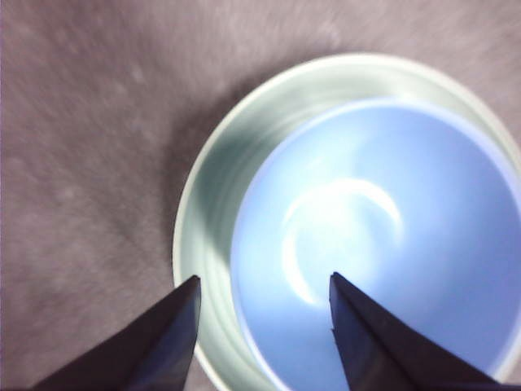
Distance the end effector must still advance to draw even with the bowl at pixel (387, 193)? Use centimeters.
8.8 cm ahead.

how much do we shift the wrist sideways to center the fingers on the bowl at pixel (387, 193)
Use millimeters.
That's 66 mm right.

